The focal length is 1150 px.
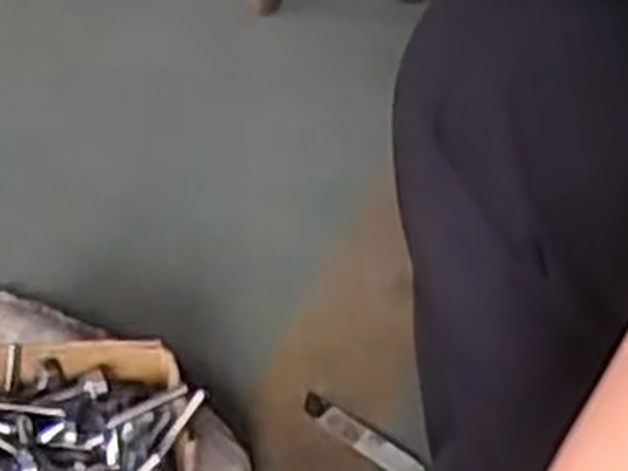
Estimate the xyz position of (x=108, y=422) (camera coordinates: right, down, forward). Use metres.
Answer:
(-0.118, 0.107, 0.671)

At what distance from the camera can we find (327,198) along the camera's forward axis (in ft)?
3.37

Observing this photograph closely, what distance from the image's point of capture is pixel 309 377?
827mm

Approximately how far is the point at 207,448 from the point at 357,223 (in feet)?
1.11

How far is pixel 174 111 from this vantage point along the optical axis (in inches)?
41.53

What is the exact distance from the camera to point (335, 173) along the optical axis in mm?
1052

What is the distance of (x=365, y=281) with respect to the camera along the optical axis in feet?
3.05

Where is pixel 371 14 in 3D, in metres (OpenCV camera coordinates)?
(0.067, -0.254, 1.320)

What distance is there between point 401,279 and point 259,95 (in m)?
0.28

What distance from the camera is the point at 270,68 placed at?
3.834 feet

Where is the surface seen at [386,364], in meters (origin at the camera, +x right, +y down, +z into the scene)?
(0.054, 0.094, 0.847)

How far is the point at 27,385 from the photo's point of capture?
27.82 inches

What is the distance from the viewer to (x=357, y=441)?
77.5cm

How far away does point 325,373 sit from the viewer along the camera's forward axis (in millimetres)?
834
